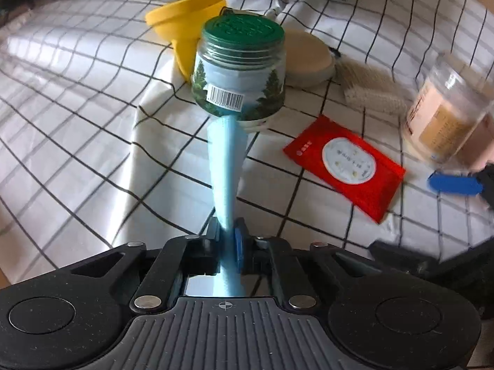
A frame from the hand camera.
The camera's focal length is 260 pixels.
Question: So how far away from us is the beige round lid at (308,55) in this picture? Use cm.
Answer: 25.9

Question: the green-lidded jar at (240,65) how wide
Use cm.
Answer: 7.2

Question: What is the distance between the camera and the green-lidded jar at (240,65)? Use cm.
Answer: 17.9

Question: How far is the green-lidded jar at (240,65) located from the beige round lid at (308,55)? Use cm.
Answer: 12.3

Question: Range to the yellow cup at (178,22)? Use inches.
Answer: 8.2

